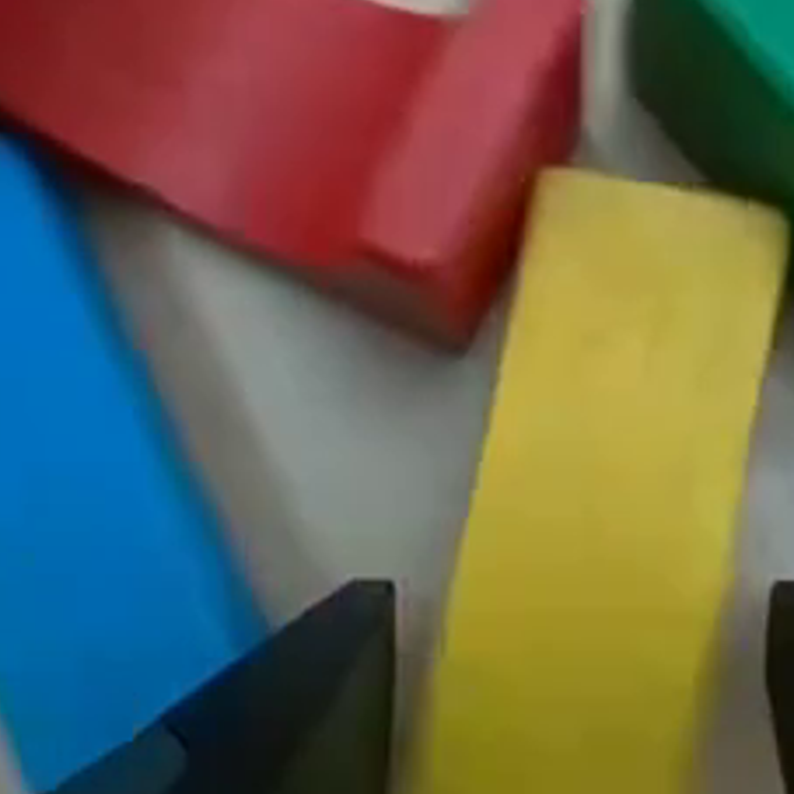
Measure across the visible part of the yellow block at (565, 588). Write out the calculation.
Real size ~ 2.4 cm
Endpoints: (456, 569), (718, 615)
Apparent size = sqrt((718 - 456)**2 + (615 - 569)**2) = 266 px
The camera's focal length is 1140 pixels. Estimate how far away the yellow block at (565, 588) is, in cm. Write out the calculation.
Distance = focal length * real size / apparent size = 1140 * 2.4 / 266 = 10.3 cm
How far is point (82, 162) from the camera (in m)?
0.13
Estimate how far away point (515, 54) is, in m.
0.10
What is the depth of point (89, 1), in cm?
11.9
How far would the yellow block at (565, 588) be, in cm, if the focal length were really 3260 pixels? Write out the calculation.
Distance = focal length * real size / apparent size = 3260 * 2.4 / 266 = 29.4 cm
